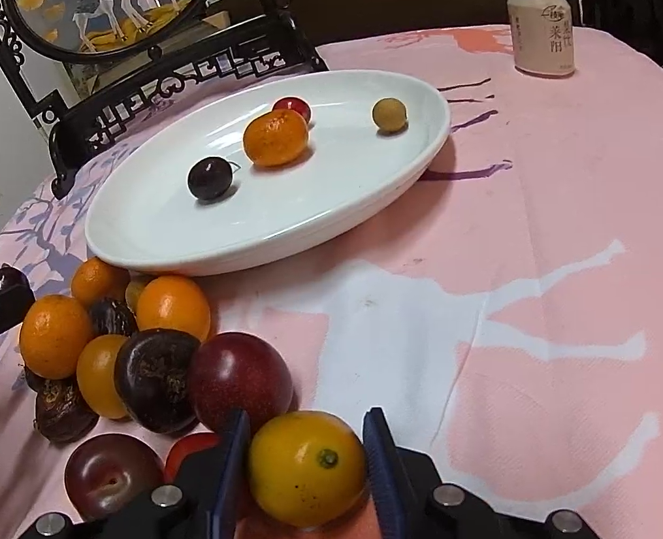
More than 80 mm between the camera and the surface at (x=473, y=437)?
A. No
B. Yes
B
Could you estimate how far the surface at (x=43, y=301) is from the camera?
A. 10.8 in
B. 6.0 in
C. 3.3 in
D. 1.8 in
B
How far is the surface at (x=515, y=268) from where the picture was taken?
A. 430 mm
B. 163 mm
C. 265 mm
B
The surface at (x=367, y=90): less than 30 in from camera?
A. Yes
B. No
A
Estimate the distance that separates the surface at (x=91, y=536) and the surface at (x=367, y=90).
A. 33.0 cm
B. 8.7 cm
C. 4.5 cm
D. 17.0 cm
A
